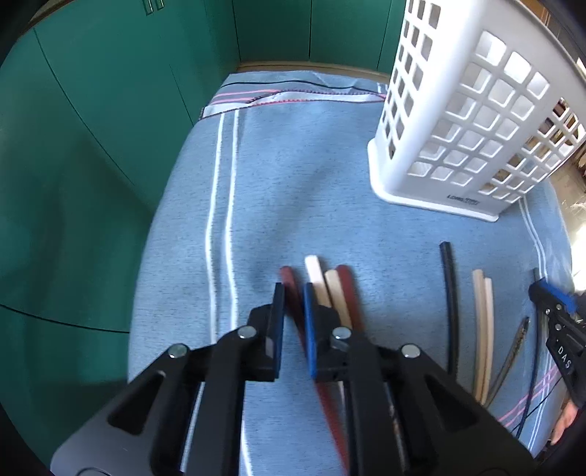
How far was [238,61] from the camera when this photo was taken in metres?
1.05

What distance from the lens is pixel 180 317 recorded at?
0.386 feet

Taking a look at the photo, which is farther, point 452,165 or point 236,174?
point 236,174

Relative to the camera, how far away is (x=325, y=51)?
1.01 meters

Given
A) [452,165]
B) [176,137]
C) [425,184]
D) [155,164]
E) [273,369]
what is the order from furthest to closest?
[176,137]
[155,164]
[425,184]
[452,165]
[273,369]

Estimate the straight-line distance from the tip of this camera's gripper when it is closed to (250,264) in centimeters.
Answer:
3.0

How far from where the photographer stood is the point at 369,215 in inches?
5.82

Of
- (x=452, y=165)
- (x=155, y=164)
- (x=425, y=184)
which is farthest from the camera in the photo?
(x=155, y=164)

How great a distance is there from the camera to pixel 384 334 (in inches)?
4.61

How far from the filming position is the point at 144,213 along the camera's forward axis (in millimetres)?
534

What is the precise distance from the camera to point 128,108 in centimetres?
37.6

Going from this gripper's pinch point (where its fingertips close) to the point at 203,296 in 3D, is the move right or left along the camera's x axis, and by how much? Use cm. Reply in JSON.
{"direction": "left", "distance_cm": 5.4}

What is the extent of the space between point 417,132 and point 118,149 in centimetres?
57.6

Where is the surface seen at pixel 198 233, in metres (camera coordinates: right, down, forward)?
(-0.063, 0.000, 0.139)

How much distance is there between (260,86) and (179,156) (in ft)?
0.39

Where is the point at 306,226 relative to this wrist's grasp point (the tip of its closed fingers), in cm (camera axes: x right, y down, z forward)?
(0.8, -3.9, 1.2)

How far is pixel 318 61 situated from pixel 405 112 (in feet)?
4.57

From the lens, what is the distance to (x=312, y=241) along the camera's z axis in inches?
5.48

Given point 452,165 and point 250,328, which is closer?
point 250,328

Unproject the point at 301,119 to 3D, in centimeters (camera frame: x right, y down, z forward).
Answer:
(0.7, -9.8, 17.8)

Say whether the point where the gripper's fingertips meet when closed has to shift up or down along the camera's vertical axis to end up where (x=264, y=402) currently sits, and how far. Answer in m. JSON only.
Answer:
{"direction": "down", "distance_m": 0.061}

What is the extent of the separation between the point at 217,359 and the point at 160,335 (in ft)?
0.26

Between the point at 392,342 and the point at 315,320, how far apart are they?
6.3 centimetres

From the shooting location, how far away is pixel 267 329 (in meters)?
0.08

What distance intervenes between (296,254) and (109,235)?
19.70 inches

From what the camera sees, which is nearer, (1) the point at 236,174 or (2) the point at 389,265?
(2) the point at 389,265

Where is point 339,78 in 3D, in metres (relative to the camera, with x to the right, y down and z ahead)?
(0.053, -0.179, 0.215)
